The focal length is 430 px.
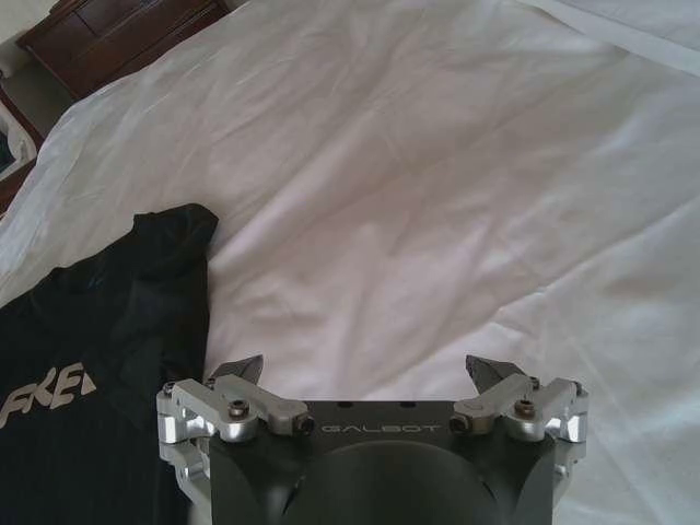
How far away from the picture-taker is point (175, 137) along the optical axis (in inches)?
30.14

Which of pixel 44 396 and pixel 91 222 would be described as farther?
pixel 91 222

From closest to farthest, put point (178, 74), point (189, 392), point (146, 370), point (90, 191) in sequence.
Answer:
point (189, 392)
point (146, 370)
point (90, 191)
point (178, 74)

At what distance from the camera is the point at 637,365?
0.217 metres

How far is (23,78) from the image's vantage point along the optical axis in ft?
8.438

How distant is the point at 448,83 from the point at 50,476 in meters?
0.546

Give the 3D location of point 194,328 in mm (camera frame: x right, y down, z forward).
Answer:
(-138, 57, 388)

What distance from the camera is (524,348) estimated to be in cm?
25.4

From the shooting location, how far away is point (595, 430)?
0.697 feet

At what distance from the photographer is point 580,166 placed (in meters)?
0.304

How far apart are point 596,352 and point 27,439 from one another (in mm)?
507

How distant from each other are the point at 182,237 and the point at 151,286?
0.331 ft

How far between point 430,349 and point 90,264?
1.702 ft

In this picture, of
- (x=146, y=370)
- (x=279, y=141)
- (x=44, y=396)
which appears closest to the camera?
(x=146, y=370)

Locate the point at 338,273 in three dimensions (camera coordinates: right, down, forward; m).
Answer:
(-0.006, 0.006, 0.355)

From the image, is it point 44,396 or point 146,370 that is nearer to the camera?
point 146,370

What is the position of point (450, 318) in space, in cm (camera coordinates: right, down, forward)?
(7.1, 3.6, 28.9)

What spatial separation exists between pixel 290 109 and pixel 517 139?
0.369m

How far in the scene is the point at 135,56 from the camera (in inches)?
104.26

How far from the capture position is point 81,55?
8.493 feet

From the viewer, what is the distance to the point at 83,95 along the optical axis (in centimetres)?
270.2

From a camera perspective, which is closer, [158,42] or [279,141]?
[279,141]

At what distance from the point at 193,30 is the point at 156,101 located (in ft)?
6.541
